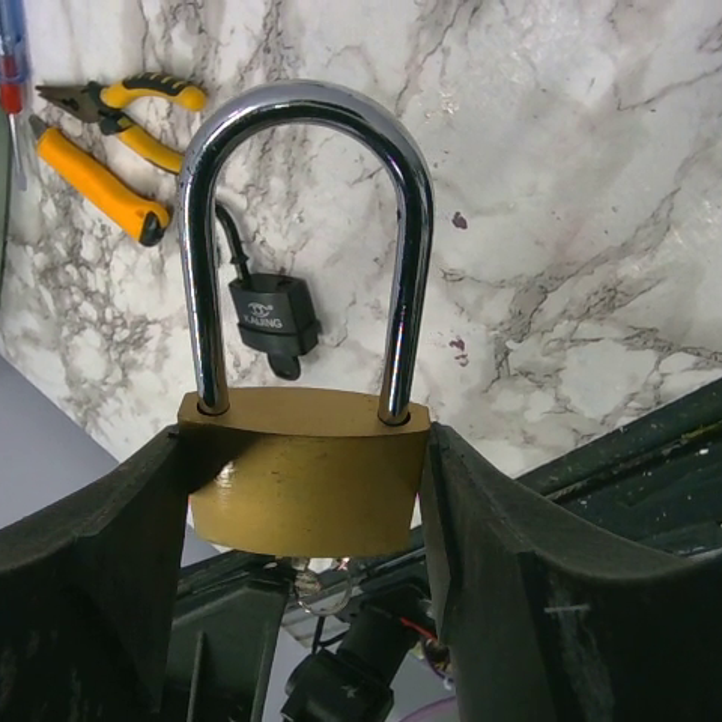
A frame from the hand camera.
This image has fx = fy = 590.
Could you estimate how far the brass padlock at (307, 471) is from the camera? 13.2 cm
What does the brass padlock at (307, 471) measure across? 4.6 cm
